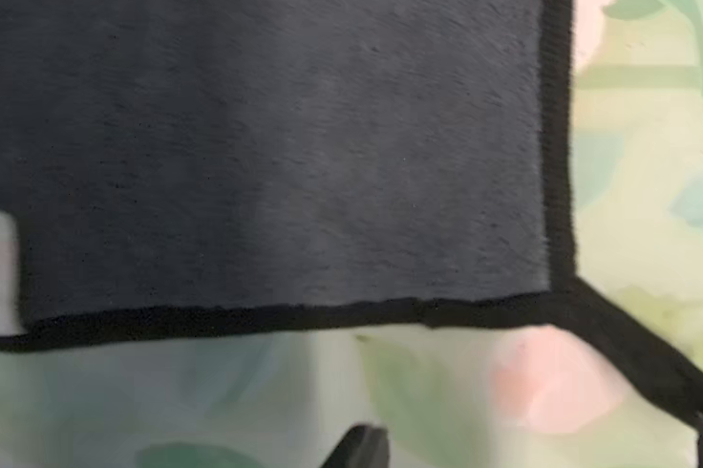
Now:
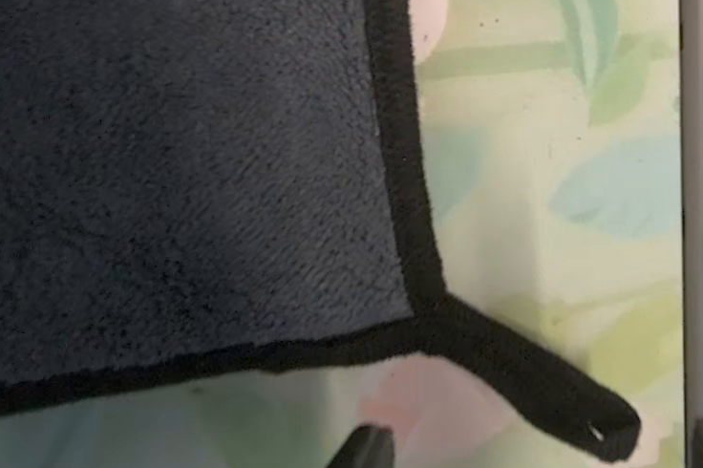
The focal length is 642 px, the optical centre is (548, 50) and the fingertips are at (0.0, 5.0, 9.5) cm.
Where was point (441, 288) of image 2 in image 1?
[573, 271]
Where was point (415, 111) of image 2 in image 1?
[568, 113]
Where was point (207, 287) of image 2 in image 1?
[389, 245]
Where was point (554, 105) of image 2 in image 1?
[682, 120]
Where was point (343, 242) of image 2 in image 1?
[502, 217]
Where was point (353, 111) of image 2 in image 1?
[522, 108]
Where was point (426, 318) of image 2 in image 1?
[560, 295]
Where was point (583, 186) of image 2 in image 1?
[701, 195]
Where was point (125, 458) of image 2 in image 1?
[297, 391]
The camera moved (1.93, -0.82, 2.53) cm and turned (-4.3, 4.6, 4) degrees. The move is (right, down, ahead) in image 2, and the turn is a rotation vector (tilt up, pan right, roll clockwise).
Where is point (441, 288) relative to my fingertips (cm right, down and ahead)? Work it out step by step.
Match in image 1: (573, 271)
Lens distortion: small
Corrected for the turn = (573, 271) rotated by (4.3, -4.6, -4) degrees = (535, 218)
Shift in x = 535 − 441 = 94 px
Pixels from centre = 535 − 548 = -13 px
Depth = (focal length × move right − pixels from centre × move ahead) / shift = (642 × 1.93 − (-13) × 2.53) / 94 = (1239.06 − (-32.89)) / 94 = 1271.95 / 94 = 13.5 cm
Right of the camera ≈ -2.2 cm
Down from the camera ≈ 4.7 cm
From the fingertips = (right, down, depth) − fingertips = (-2.2, 4.7, 13.5) − (0.0, 5.0, 9.5) = (-2.2, -0.3, 4.0) cm
Between the fingers? no
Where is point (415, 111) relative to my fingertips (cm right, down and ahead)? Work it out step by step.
Match in image 1: (568, 113)
Lens distortion: small
Corrected for the turn = (568, 113) rotated by (4.3, -4.6, -4) degrees = (519, 65)
Shift in x = 519 − 415 = 104 px
Pixels from centre = 519 − 548 = -29 px
Depth = (focal length × move right − pixels from centre × move ahead) / shift = (642 × 1.93 − (-29) × 2.53) / 104 = (1239.06 − (-73.37)) / 104 = 1312.43 / 104 = 12.6 cm
Right of the camera = (x − centre x) × depth / focal length = (415 − 548) × 12.6 / 642 = -2.6 cm
Down from the camera = (y − centre y) × depth / focal length = (111 − 50) × 12.6 / 642 = 1.2 cm
From the fingertips = (right, down, depth) − fingertips = (-2.6, 1.2, 12.6) − (0.0, 5.0, 9.5) = (-2.6, -3.8, 3.1) cm
Between the fingers? no
